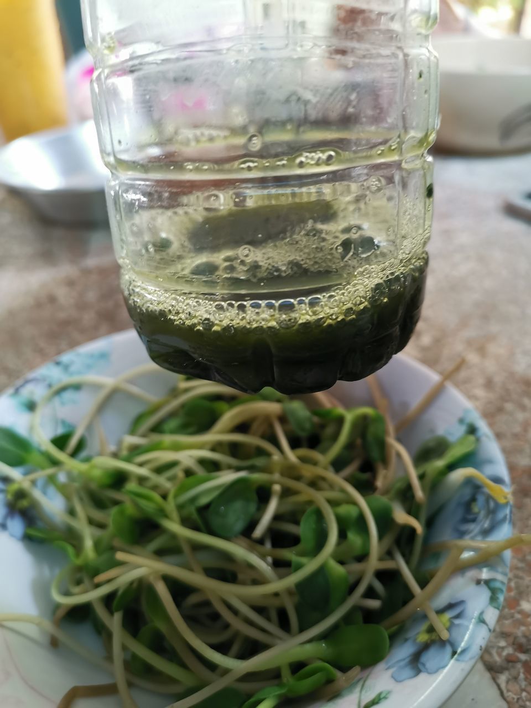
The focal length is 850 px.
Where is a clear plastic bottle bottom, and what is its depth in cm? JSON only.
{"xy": [281, 333], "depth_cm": 17.9}
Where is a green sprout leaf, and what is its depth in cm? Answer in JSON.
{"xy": [356, 646], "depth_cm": 19.4}
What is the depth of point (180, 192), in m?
0.200
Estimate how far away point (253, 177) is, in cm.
20.5
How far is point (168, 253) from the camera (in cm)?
19.6
